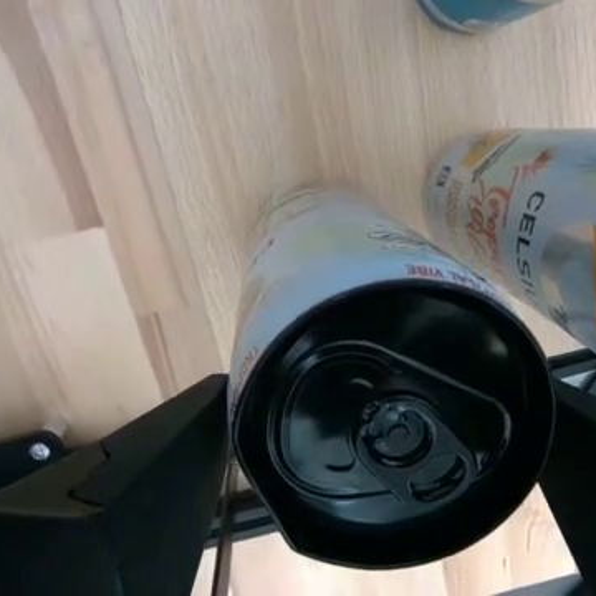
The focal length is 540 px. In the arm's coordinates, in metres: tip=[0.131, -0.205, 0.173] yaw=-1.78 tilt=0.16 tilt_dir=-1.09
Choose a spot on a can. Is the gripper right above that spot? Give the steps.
Can: pixel (393, 406)
Going straight down, the gripper lands at: (384, 390)
Error right in the picture ≈ -0.003 m
Error up in the picture ≈ 0.005 m, after correcting for the viewing angle (in raw pixels, the point is below the landing spot)
Picture right, in the arm's axes = (cos(yaw), sin(yaw)) = (cos(-1.78), sin(-1.78)) = (-0.208, -0.978)
Picture up, in the arm's axes = (-sin(yaw), cos(yaw)) = (0.978, -0.208)
Move = error right × picture right + error up × picture up = -0.003 × (-0.208, -0.978) + 0.005 × (0.978, -0.208) = (0.006, 0.002) m
Target = tip + move = (0.131, -0.205) + (0.006, 0.002) = (0.137, -0.203) m
Length of the move = √(0.006² + 0.002²) = 0.006 m
Lined up (within 0.02 m)? 0.006 < 0.02, so yes
